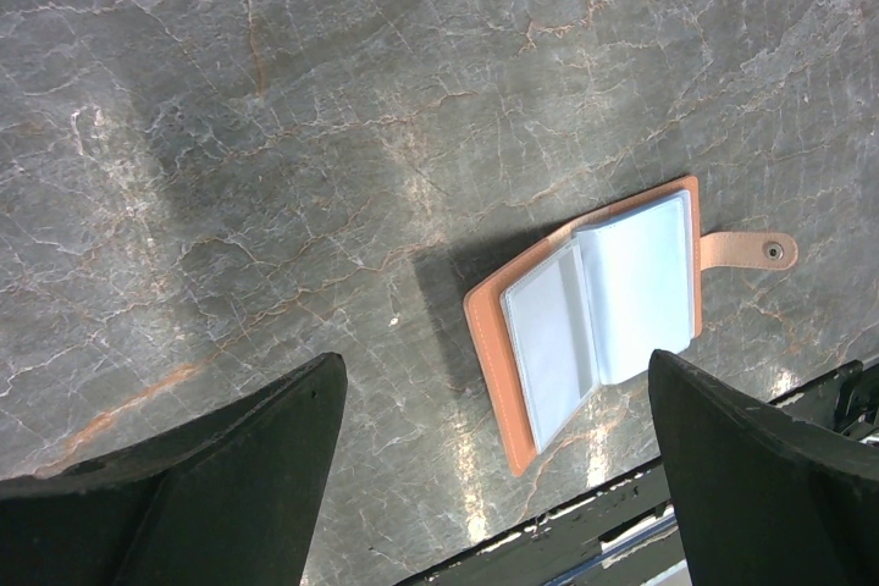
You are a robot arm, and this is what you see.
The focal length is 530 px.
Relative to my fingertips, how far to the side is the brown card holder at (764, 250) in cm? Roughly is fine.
15 cm right.
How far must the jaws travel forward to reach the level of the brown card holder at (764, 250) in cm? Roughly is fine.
Approximately 12 cm.
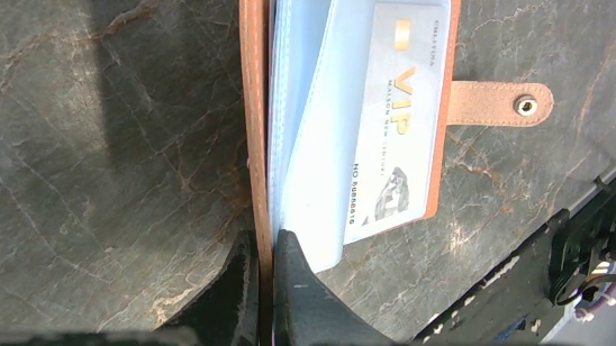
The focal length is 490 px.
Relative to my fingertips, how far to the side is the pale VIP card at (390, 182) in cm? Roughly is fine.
5 cm right.
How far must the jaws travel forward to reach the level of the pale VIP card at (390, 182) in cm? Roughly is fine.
Approximately 5 cm.
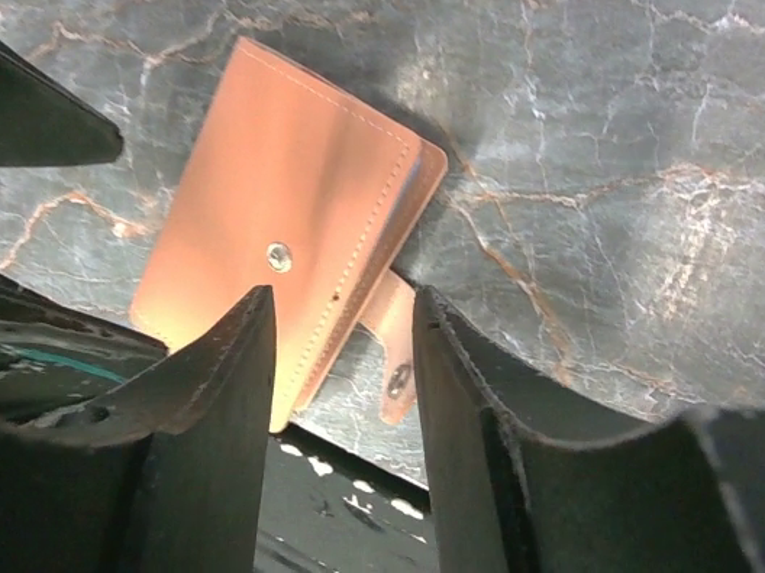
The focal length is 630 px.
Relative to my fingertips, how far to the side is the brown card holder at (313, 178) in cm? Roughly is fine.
1 cm left.
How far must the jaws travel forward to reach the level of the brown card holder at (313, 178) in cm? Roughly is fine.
Approximately 4 cm.
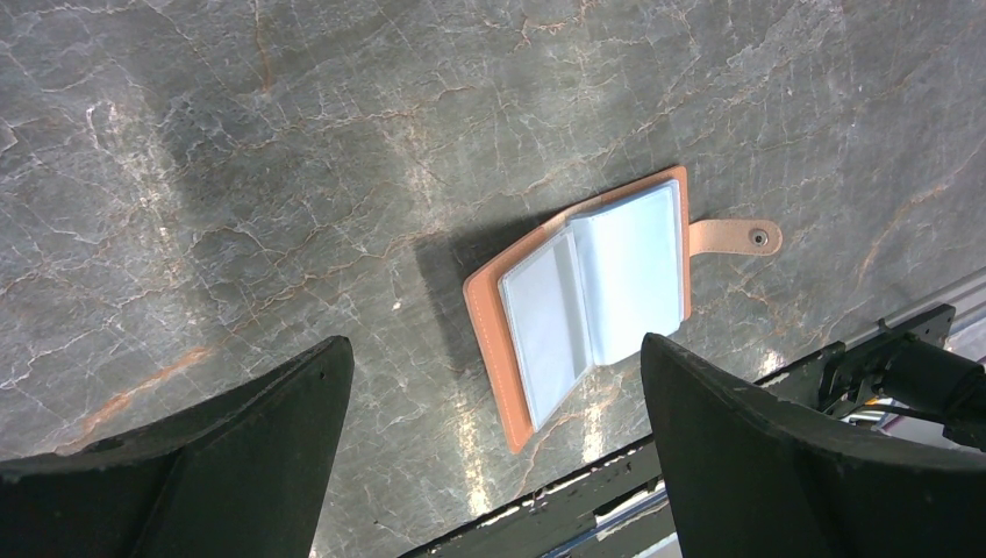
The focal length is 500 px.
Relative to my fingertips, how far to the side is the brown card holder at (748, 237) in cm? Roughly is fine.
15 cm right.
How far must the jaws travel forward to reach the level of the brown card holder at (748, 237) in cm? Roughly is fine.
Approximately 12 cm.
